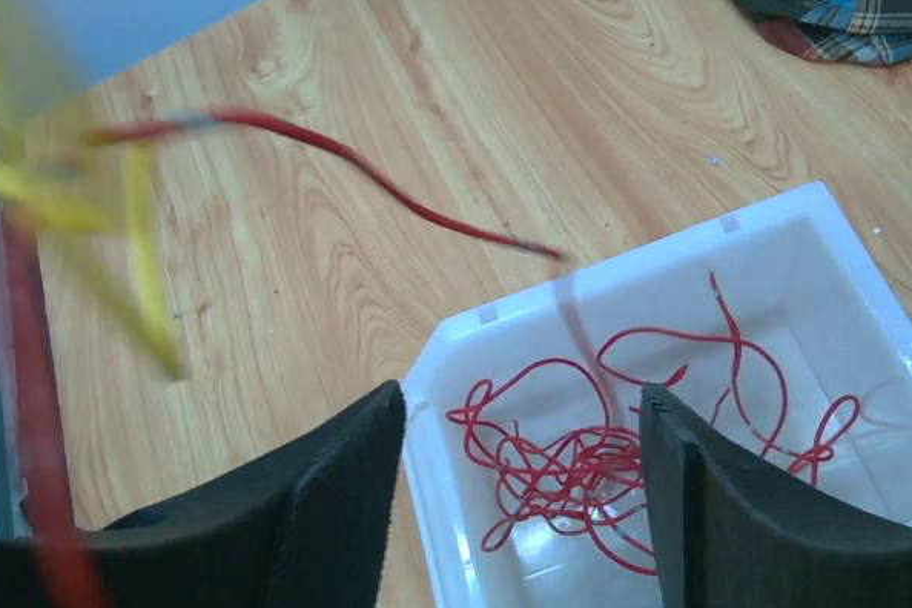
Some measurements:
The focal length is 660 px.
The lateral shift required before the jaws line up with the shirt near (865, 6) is 16 centimeters right.
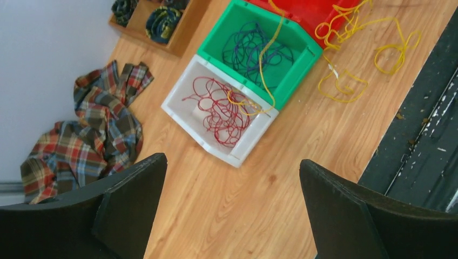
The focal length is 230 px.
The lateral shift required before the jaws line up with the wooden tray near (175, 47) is 14 centimeters left.
